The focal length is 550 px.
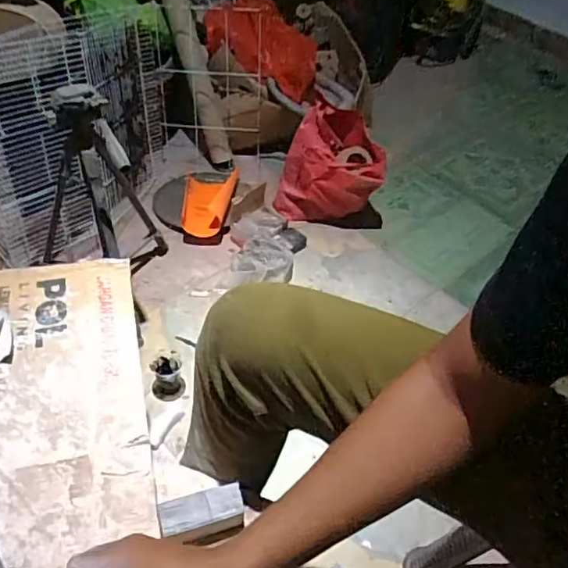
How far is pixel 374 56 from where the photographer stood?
2141 mm

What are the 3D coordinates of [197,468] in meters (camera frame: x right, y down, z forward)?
(-0.103, 0.218, 0.646)

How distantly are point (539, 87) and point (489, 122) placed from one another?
1.219 feet

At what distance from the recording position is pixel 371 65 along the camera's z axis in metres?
2.134

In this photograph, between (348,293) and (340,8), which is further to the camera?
(340,8)

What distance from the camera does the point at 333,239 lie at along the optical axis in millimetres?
1524

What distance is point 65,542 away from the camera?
1.843ft

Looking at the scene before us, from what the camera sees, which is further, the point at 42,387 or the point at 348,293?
the point at 348,293

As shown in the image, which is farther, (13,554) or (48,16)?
(48,16)

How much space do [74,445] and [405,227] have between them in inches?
46.67

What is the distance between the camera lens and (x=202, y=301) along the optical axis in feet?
4.404

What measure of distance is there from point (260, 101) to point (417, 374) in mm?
1309

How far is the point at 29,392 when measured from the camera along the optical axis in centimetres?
67.2

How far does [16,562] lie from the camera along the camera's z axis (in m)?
0.544

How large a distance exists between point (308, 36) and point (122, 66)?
0.770 metres

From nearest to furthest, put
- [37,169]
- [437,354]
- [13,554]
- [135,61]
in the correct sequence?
[437,354] < [13,554] < [37,169] < [135,61]

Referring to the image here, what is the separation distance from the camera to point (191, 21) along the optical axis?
1495mm

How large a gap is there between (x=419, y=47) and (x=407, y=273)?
1.158 meters

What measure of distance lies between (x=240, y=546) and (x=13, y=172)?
1.024m

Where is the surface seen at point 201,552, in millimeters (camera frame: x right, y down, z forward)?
(-62, 202, 408)

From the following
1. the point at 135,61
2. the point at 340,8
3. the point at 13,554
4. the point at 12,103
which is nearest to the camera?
the point at 13,554

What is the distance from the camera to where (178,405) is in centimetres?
114.9

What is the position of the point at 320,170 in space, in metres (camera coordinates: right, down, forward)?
(0.094, -0.292, 1.444)
